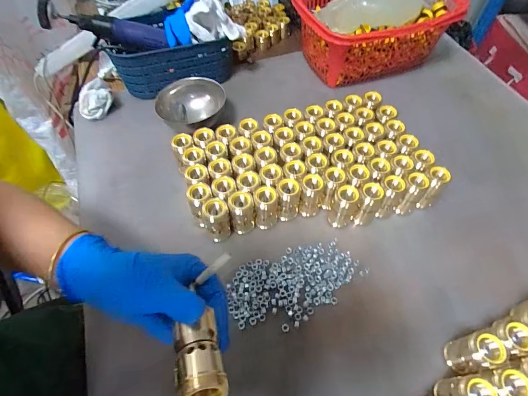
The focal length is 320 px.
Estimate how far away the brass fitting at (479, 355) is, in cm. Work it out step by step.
Edge pixels: (444, 358), (506, 347)
Real size ~ 6.4 cm
Size in the image = sqrt((506 - 444)**2 + (358 - 347)**2) = 63 px
Distance = focal length * real size / size in the image = 320 * 6.4 / 63 = 32.5 cm
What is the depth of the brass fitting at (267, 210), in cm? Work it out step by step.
Edge pixels: (264, 185), (268, 229)
Real size ~ 5.8 cm
Size in the image = sqrt((268 - 264)**2 + (229 - 185)**2) = 44 px
Distance = focal length * real size / size in the image = 320 * 5.8 / 44 = 42.2 cm
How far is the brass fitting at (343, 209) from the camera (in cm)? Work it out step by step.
Edge pixels: (351, 185), (335, 227)
Real size ~ 6.0 cm
Size in the image = sqrt((351 - 335)**2 + (227 - 185)**2) = 45 px
Distance = focal length * real size / size in the image = 320 * 6.0 / 45 = 42.7 cm
